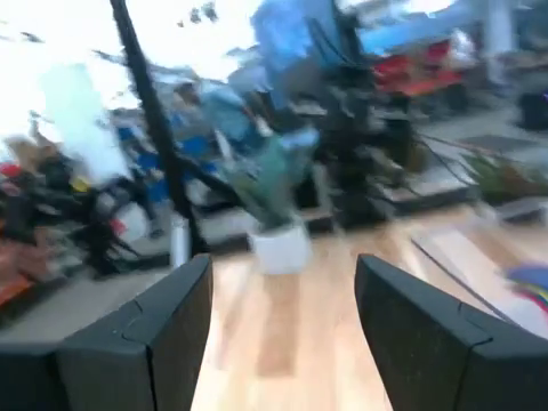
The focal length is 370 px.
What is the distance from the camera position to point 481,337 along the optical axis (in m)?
0.06

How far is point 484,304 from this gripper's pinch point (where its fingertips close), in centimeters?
40.2

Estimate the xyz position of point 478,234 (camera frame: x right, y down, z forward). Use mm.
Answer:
(316, 45, 592)

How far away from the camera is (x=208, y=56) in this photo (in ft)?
11.69

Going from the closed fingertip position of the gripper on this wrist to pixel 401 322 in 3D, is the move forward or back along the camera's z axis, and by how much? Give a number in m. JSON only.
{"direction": "back", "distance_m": 0.029}

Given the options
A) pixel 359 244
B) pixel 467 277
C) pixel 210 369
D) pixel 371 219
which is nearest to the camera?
pixel 210 369

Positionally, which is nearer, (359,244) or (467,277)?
(467,277)

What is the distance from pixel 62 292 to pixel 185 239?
339.1 cm

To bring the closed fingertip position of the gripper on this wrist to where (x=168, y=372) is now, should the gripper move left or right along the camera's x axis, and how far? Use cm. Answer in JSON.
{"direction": "left", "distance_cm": 2.2}

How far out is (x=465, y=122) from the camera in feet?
16.45

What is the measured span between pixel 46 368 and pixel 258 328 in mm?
480

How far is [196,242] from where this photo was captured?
0.85 meters

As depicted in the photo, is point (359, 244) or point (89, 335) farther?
point (359, 244)

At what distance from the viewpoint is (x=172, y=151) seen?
793 millimetres

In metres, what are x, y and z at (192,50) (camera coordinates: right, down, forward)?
(-0.798, -1.503, 3.544)

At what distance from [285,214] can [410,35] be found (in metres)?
4.75

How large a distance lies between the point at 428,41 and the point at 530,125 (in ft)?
5.26

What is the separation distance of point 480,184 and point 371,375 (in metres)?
0.38

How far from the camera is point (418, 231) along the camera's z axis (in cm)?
66.7

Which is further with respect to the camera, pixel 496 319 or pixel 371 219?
pixel 371 219

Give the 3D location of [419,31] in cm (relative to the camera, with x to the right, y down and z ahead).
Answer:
(176.5, -212.4, 461.4)

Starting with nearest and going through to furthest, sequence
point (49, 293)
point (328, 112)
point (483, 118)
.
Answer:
point (328, 112), point (49, 293), point (483, 118)

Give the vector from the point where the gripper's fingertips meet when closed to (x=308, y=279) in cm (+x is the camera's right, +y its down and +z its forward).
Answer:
(5.1, 9.8, 48.2)

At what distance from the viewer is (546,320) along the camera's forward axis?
37.6cm

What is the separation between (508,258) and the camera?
1.644 feet

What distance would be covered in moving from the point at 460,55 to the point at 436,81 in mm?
402

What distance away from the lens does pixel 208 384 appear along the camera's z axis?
0.40 meters
